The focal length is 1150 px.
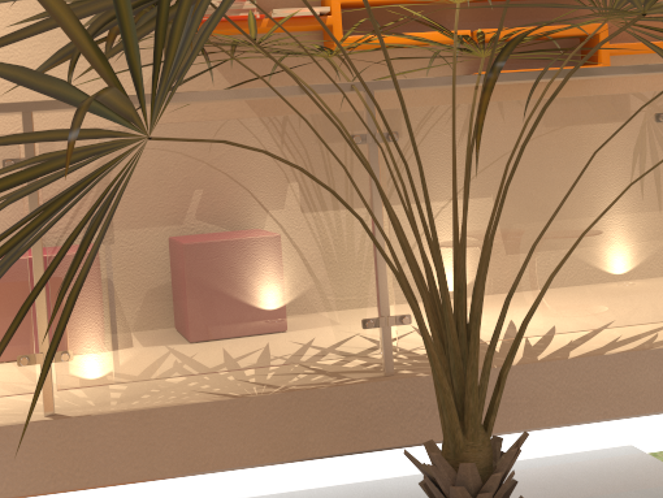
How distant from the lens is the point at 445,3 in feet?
16.0

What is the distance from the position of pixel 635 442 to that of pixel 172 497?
4.77 ft

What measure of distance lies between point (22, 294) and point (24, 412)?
0.37m

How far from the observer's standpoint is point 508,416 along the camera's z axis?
141 inches

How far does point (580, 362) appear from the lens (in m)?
3.60

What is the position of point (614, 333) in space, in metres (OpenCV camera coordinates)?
(0.97, 0.29, 3.96)

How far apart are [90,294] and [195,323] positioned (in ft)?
1.02

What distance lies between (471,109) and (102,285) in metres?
1.17

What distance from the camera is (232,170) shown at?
11.1 ft

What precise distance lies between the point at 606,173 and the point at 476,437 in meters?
1.15

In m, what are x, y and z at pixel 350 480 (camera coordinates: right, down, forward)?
(0.06, 0.69, 3.53)

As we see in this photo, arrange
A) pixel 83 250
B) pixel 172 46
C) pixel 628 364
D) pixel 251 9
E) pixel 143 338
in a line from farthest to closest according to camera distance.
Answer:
pixel 251 9 → pixel 628 364 → pixel 143 338 → pixel 83 250 → pixel 172 46

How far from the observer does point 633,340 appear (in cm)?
382

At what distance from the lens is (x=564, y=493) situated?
3669 millimetres

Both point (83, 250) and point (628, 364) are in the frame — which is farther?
point (628, 364)

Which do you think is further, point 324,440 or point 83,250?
point 324,440

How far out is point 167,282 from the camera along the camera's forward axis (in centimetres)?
337

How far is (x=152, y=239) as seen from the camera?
132 inches

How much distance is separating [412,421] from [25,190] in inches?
81.6

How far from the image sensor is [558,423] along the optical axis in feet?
11.8

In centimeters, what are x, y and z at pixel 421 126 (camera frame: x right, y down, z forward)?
(27, -37, 348)

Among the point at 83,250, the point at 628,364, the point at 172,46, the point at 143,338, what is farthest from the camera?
the point at 628,364
